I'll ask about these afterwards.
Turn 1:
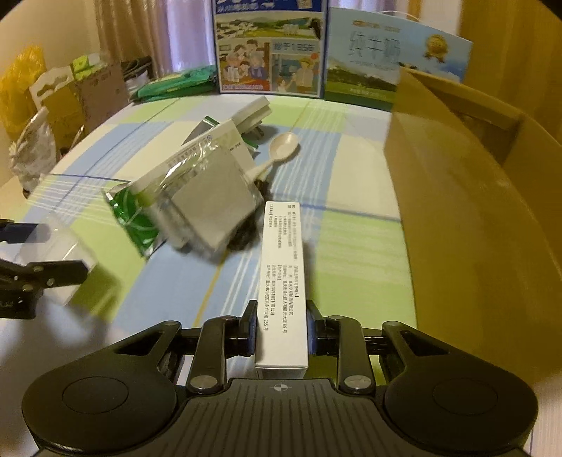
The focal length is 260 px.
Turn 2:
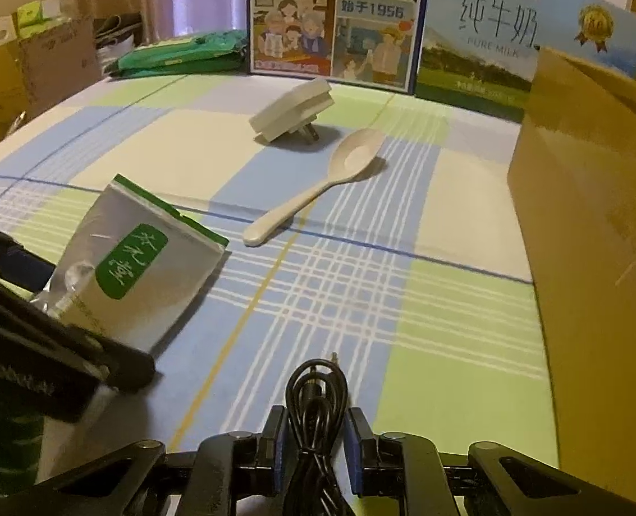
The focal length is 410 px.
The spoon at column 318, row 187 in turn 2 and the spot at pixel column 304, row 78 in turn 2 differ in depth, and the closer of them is the spoon at column 318, row 187 in turn 2.
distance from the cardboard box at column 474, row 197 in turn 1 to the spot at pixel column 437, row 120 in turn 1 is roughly 8.2 cm
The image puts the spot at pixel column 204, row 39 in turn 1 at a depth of 111.6 cm.
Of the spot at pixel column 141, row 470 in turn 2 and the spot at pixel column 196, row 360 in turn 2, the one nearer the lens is the spot at pixel column 141, row 470 in turn 2.
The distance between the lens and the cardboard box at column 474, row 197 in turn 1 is 11.3 cm.
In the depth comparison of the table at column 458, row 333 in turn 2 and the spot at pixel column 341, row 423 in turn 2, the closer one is the spot at pixel column 341, row 423 in turn 2.
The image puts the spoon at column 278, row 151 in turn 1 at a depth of 32.6 cm.
